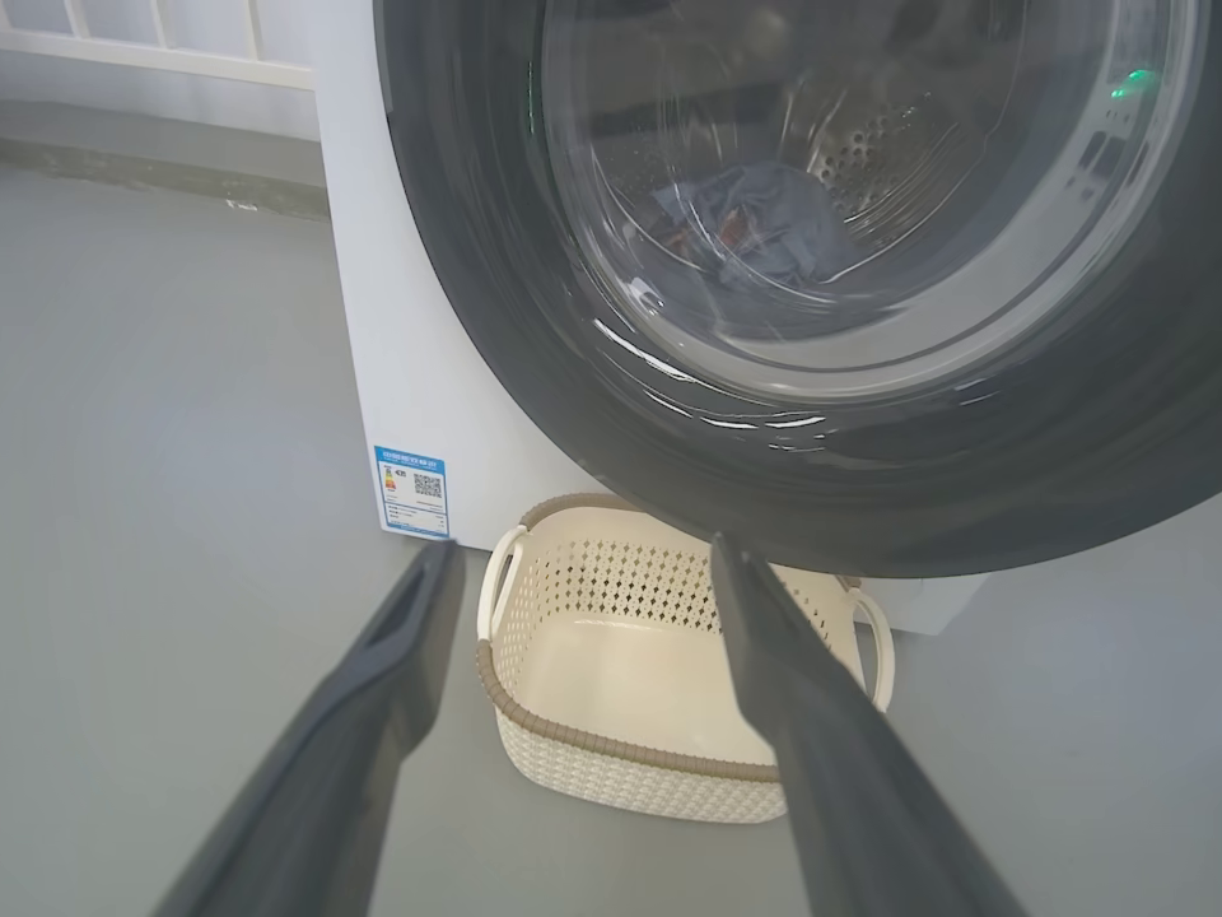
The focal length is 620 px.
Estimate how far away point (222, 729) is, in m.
0.46
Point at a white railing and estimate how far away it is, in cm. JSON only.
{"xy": [36, 40], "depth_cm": 104.5}
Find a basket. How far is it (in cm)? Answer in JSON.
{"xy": [601, 664], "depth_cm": 55.4}
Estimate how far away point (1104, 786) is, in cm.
51.0
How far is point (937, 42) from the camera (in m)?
0.32
